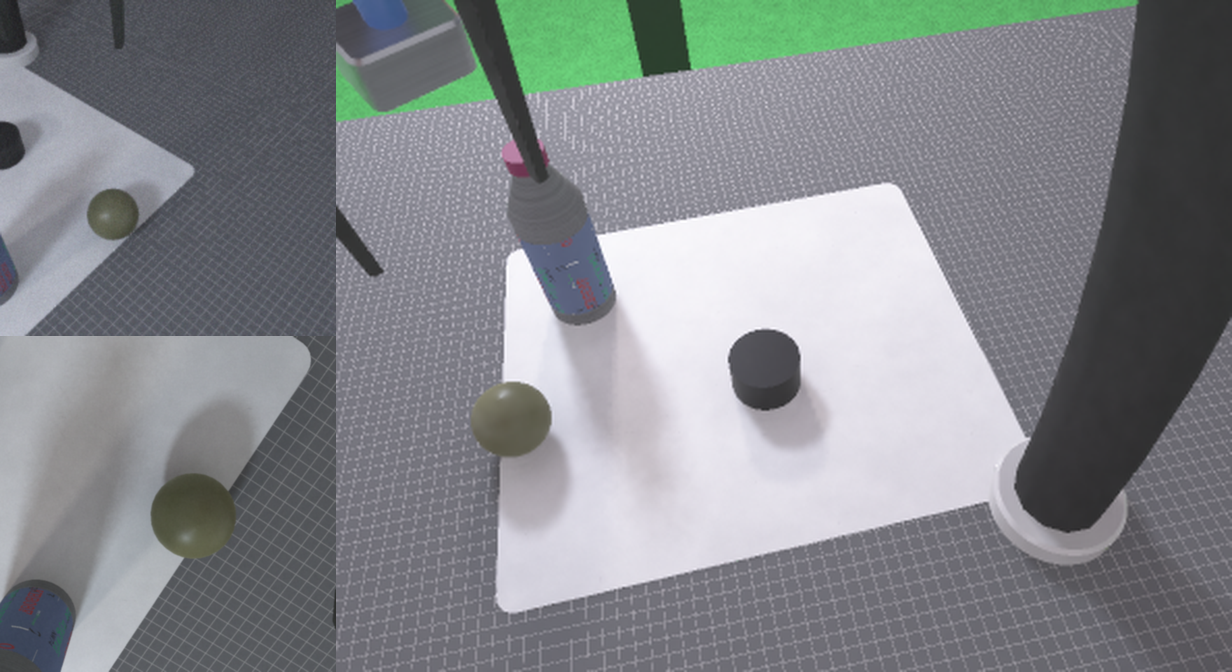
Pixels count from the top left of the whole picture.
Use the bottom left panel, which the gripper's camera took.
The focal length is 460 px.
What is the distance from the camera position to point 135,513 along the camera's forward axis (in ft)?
1.11

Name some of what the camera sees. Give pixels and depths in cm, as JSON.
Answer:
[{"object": "ball", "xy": [193, 515], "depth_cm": 28.3}]

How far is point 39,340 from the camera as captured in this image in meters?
0.31

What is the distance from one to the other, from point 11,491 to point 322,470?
0.22 meters

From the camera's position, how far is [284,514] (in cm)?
34.5

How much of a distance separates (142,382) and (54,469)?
0.09 meters

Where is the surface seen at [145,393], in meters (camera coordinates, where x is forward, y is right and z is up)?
(0.319, -0.015, 0.076)

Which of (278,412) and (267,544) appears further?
(267,544)

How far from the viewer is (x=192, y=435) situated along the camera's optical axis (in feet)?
1.07

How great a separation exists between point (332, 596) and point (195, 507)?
0.15m

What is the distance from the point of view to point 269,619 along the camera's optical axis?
0.36m

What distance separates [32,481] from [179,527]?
0.386 feet

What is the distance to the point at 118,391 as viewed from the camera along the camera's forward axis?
318 millimetres

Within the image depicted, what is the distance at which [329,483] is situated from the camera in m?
0.34

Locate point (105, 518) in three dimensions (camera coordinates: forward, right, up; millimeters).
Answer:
(338, -46, -11)

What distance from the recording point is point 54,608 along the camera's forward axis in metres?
0.32
